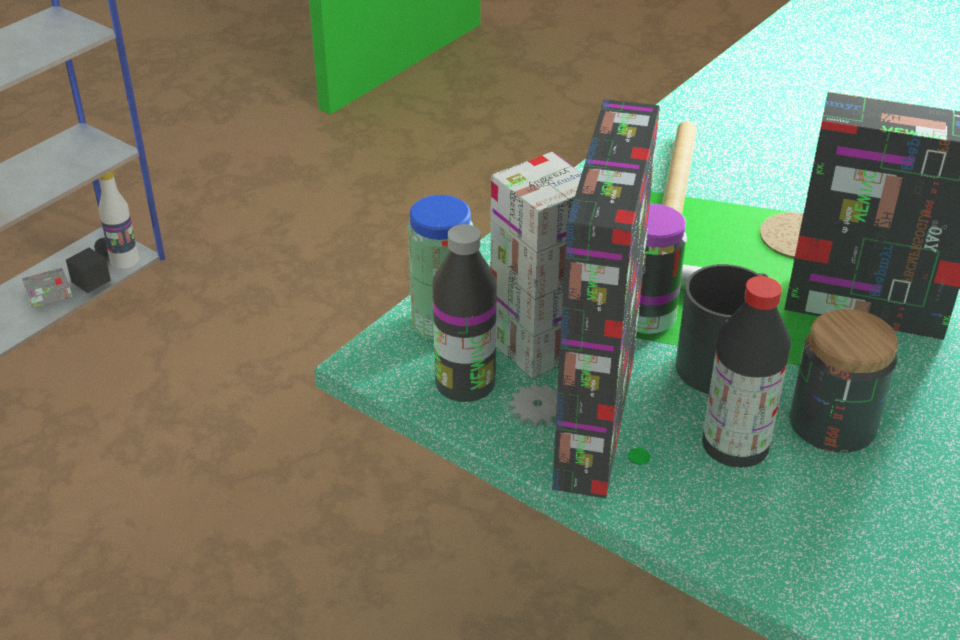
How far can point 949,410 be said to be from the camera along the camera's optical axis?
1246mm

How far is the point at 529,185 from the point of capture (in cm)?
118.1

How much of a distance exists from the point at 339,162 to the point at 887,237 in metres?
1.974

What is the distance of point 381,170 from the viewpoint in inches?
120.03

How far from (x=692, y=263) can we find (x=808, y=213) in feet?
0.584

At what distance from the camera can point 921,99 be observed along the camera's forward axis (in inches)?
67.40

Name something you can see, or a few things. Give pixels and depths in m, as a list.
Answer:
- bottle (464, 319): 1.186 m
- coin (639, 456): 1.194 m

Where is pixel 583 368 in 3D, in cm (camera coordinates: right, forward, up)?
(8.6, 106.3, -4.0)

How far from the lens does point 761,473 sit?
1180 mm

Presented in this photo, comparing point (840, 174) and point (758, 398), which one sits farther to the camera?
point (840, 174)

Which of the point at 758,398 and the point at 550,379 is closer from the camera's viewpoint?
the point at 758,398

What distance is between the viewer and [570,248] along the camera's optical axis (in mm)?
988

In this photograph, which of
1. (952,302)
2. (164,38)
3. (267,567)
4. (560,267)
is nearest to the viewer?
(560,267)

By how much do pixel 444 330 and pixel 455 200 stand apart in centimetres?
14.3

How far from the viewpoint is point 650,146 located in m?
1.059

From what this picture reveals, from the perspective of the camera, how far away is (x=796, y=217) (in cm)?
149.1

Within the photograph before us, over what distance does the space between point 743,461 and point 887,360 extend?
0.520 ft

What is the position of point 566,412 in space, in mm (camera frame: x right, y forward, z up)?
(74, 1098, -80)
